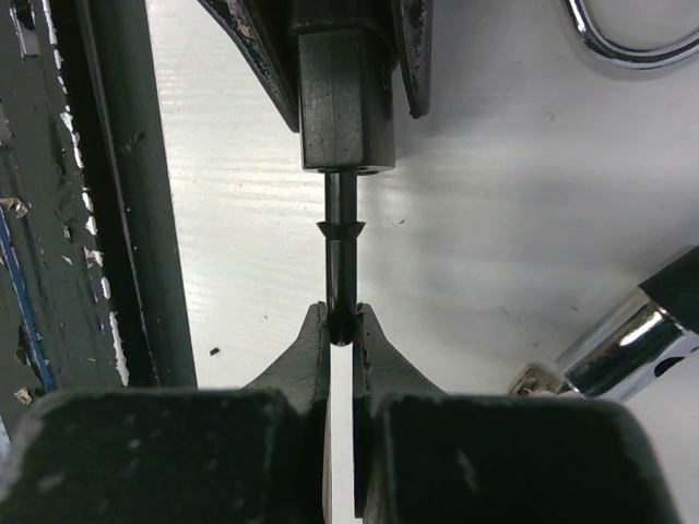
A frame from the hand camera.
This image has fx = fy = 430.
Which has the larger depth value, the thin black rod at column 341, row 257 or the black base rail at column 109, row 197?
The black base rail
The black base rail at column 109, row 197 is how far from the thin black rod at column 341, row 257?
Roughly 15.7 centimeters
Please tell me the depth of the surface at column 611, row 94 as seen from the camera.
Roughly 13.2 centimeters
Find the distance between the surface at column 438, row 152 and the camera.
Roughly 15.2 centimeters
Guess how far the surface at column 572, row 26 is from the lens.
Roughly 12.8 centimeters
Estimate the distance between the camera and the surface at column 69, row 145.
Roughly 19.4 centimeters
